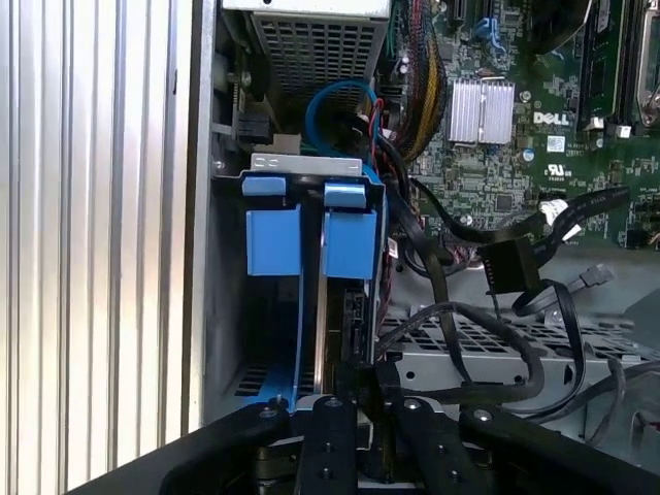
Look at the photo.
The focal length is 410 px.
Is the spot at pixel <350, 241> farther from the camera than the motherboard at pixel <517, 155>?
no

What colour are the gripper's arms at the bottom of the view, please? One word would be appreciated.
Black

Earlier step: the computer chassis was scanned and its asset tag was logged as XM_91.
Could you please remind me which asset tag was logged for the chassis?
The asset tag was XM_91.

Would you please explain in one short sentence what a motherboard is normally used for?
It connects a computer's components so that they can work together.

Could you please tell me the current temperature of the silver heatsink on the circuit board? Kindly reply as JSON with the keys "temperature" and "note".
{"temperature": null, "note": "The heatsink's temperature cannot be told from the photo."}

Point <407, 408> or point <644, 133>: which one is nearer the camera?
In the comparison between point <407, 408> and point <644, 133>, the closer to the camera is point <407, 408>.

